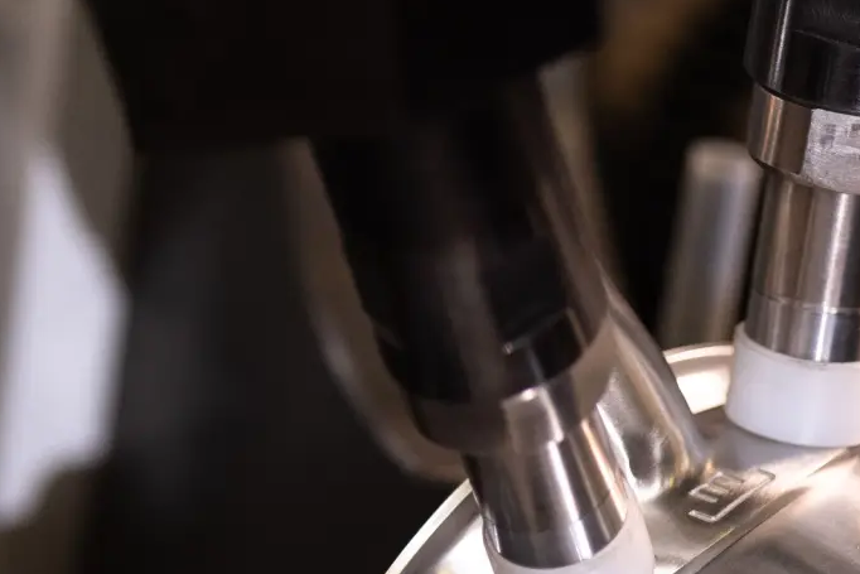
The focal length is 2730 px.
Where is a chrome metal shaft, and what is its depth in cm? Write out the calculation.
Position in the image: (824, 271)
Endpoints: (810, 361), (834, 191)
Size in pixels = √((834 − 810)² + (361 − 191)²) = 172 px
True size ≈ 3.0 cm
Depth = focal length × true size ÷ size in pixels = 2730 × 3.0 ÷ 172 = 47.6 cm
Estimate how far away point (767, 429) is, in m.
0.489
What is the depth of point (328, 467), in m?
0.677
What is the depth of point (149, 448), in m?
0.663
